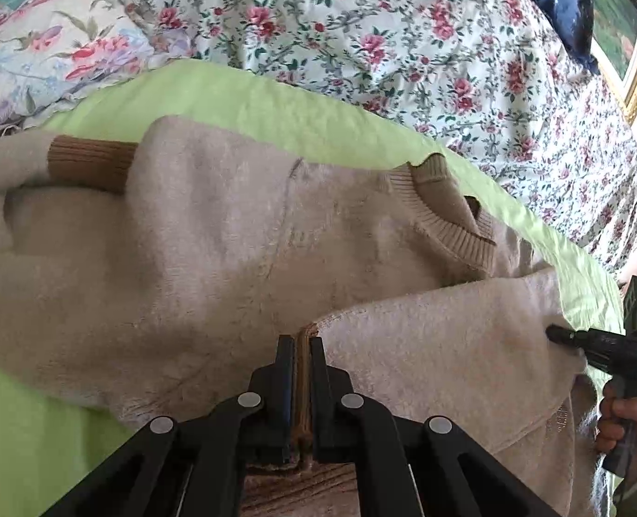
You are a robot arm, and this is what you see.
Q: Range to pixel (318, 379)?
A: 87 mm
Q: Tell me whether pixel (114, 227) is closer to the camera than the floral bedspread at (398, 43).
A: Yes
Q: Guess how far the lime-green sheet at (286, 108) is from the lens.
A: 280 mm
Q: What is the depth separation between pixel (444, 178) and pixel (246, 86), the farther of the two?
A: 46 mm
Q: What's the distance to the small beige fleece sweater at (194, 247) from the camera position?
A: 133 mm
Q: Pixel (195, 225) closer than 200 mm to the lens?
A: Yes
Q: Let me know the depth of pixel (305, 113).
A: 287 mm
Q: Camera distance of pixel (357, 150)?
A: 281 mm
